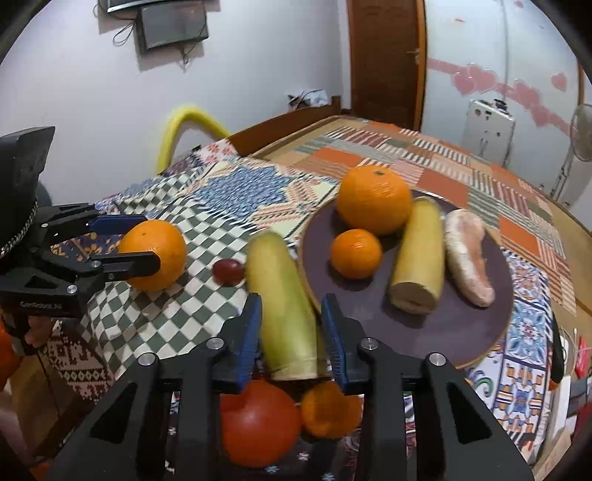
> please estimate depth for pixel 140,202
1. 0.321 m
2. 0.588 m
1.
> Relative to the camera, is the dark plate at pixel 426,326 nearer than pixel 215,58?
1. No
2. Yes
2.
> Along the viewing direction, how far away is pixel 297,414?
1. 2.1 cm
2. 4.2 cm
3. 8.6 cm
3.
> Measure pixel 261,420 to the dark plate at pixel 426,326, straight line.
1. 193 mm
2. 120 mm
2.
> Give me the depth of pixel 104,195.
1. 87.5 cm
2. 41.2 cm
1.
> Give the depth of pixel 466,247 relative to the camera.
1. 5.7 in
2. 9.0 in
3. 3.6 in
1.
